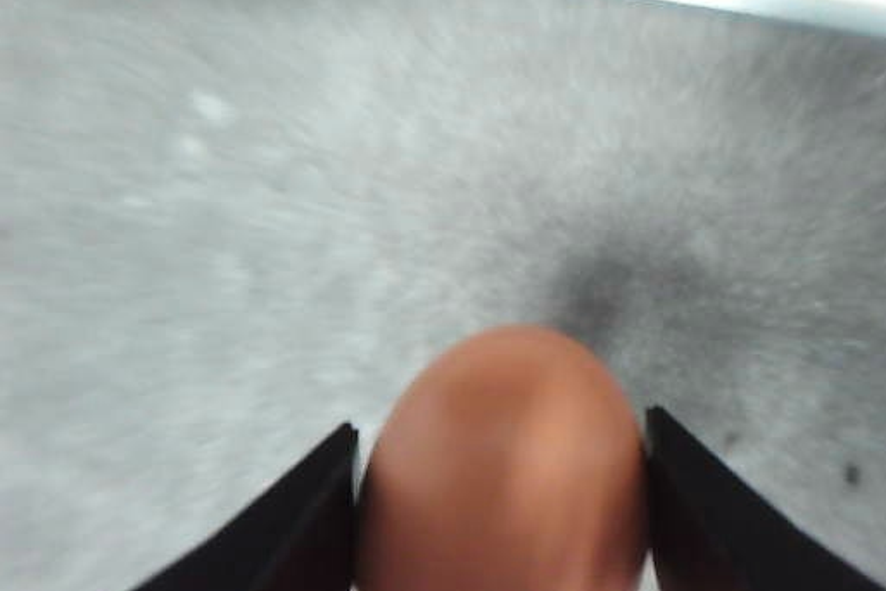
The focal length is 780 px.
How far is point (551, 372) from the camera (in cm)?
10.8
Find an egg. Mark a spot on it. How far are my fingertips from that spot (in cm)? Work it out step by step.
Where the fingertips would meet: pixel (503, 442), depth ≈ 12.3 cm
Egg: pixel (501, 538), depth ≈ 9.6 cm
Ahead = object depth - fingertip depth = 9.6 - 12.3 = -2.7 cm
Right of the fingertips ≈ 0.0 cm
Down from the fingertips ≈ 0.5 cm
Distance = sqrt(ahead^2 + right^2 + down^2) = sqrt((-2.7)^2 + 0.0^2 + 0.5^2) = 2.7 cm
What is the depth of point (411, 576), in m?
0.099
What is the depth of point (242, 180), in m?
0.194
